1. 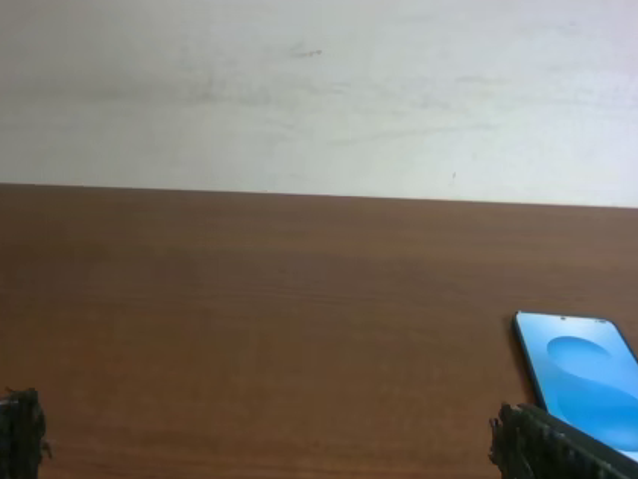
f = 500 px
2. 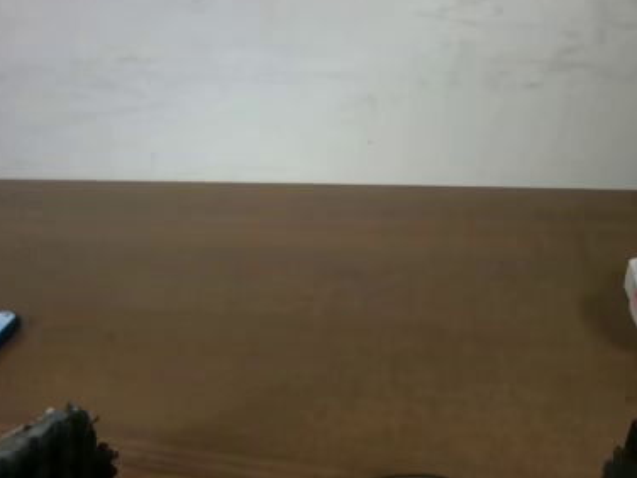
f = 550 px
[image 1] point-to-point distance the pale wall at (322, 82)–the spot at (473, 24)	16.9 cm
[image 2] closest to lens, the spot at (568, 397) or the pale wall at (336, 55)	the spot at (568, 397)
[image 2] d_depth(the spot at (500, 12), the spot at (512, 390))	19.0 cm
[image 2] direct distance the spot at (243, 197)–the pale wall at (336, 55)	18.9 cm
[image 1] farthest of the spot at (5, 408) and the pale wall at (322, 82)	the pale wall at (322, 82)
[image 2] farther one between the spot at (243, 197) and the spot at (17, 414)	the spot at (243, 197)
